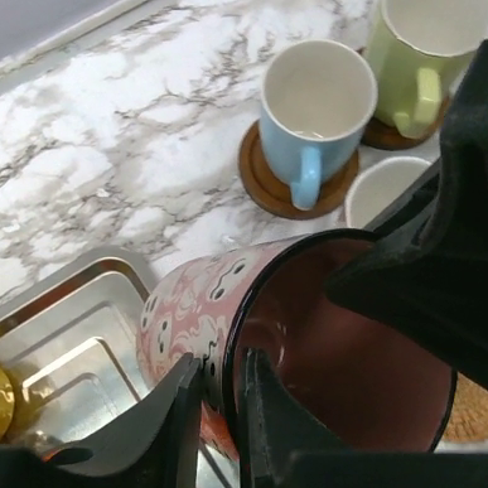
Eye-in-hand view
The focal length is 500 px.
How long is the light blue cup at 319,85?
10.8 cm
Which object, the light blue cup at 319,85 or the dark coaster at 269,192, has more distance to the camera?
the dark coaster
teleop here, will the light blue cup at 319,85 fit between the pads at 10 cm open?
yes
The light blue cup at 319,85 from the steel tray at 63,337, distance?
29.2 cm
